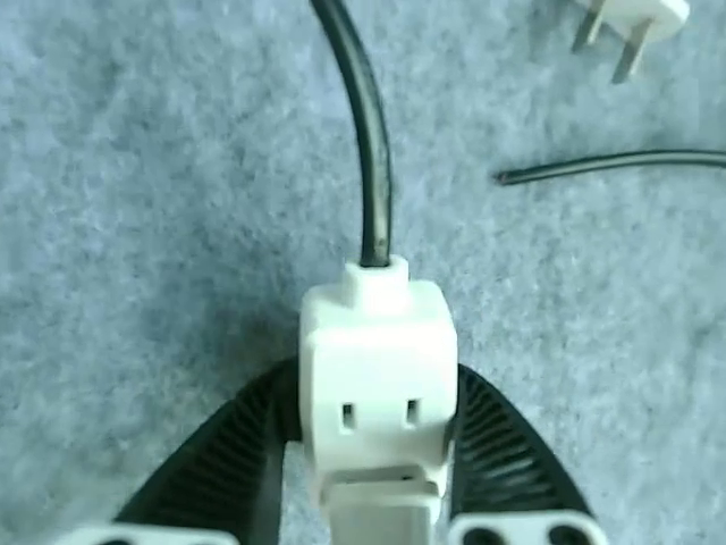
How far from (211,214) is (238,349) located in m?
0.031

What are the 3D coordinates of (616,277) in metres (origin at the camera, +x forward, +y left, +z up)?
(0.134, -0.063, -0.001)

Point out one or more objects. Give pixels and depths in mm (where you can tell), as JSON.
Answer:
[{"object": "white socket", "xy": [378, 352], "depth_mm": 89}, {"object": "black cord", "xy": [366, 137]}, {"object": "loose plug", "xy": [636, 17], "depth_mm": 118}, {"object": "grey bench", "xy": [137, 170], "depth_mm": 106}]

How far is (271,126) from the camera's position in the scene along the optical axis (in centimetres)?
10.9

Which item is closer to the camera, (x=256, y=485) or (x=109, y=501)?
(x=256, y=485)

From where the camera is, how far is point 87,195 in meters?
0.105

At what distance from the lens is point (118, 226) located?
0.107 metres

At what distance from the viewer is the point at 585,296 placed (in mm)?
133

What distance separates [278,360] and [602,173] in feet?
0.300

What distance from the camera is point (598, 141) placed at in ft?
0.411

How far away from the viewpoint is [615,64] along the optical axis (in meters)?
0.122

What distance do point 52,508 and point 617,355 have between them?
0.471 feet

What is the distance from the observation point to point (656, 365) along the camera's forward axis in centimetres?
14.2

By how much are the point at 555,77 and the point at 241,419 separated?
102 millimetres

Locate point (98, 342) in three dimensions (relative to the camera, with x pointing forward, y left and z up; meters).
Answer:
(0.111, 0.060, -0.015)

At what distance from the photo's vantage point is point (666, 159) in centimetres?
12.8

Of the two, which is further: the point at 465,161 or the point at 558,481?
the point at 465,161

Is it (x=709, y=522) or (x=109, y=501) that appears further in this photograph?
(x=709, y=522)
